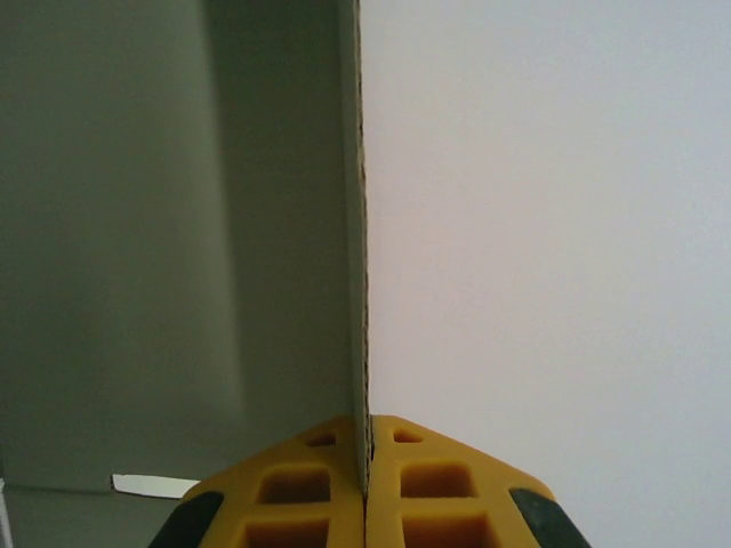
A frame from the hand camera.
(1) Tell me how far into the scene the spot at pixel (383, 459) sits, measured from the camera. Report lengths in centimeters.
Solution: 7.2
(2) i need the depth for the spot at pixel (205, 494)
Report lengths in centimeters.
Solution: 6.3
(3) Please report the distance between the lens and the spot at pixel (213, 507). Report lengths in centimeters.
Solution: 6.0
